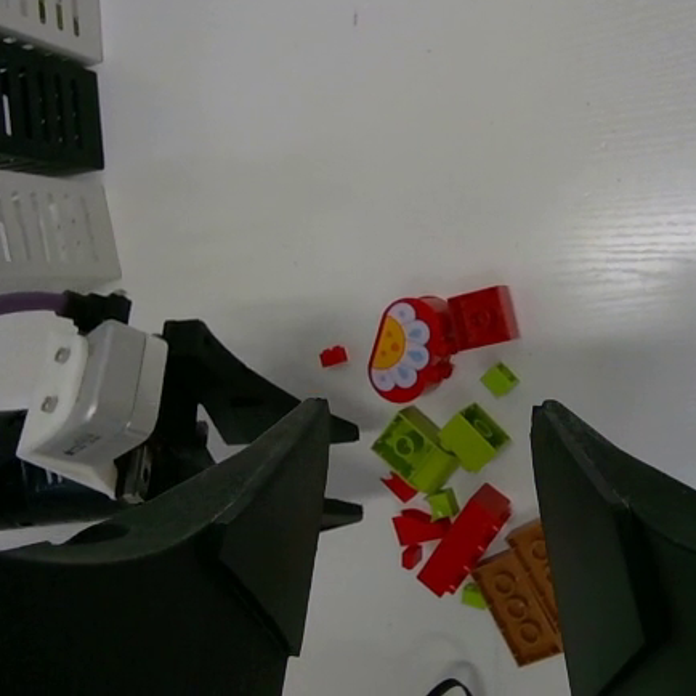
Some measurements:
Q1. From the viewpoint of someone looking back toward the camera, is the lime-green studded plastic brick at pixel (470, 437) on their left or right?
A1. Left

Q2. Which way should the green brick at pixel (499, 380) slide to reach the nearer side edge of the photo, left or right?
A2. Right

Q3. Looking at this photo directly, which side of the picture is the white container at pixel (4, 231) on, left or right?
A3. Left

